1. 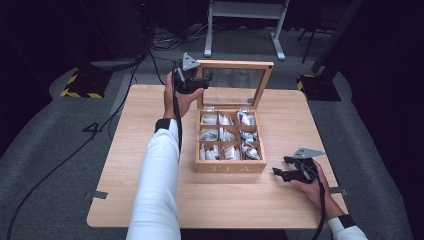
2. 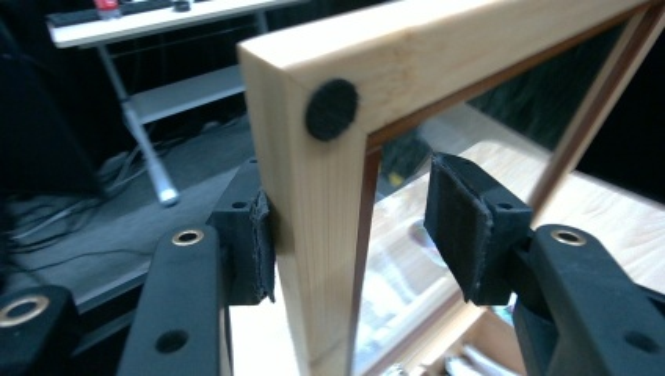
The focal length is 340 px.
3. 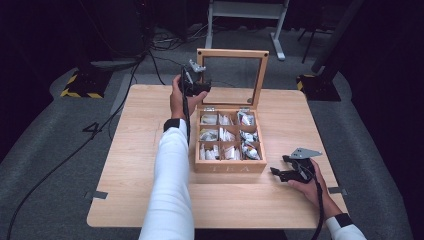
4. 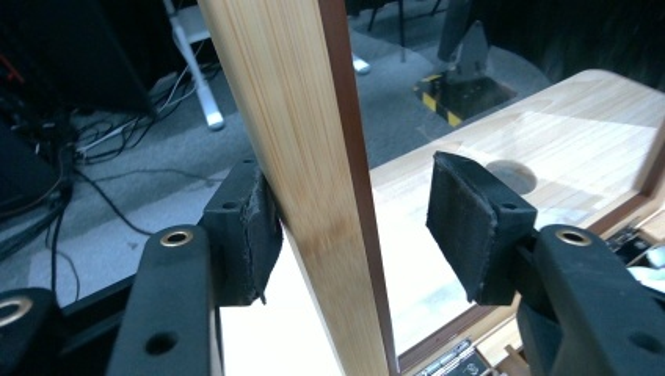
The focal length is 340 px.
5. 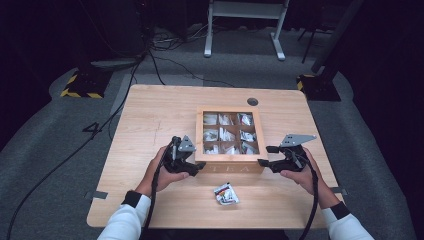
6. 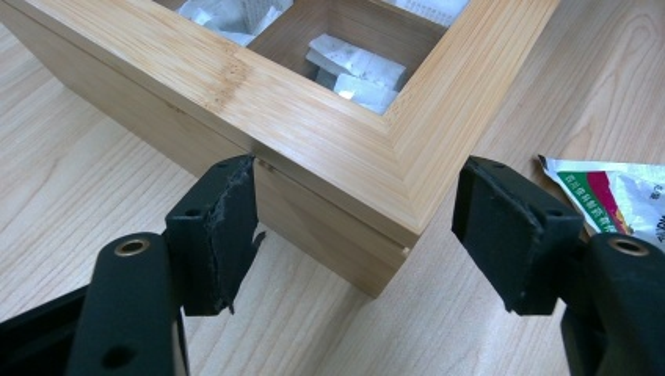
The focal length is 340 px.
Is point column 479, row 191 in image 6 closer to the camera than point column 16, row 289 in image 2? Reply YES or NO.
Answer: YES
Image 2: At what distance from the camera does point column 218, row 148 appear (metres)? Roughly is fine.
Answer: Approximately 1.9 meters
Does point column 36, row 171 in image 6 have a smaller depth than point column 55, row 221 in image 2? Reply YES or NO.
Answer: YES
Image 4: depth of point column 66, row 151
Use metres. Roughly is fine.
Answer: Approximately 1.4 meters
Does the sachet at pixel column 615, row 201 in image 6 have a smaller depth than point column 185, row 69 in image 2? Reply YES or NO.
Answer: YES
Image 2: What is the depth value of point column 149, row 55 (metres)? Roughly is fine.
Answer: Approximately 1.6 meters
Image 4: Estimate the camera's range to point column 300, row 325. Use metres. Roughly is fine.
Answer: Approximately 0.3 meters
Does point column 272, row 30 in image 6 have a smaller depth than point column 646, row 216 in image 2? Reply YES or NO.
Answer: YES
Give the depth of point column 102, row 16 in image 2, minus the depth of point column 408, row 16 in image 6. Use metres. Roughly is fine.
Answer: 1.1 meters
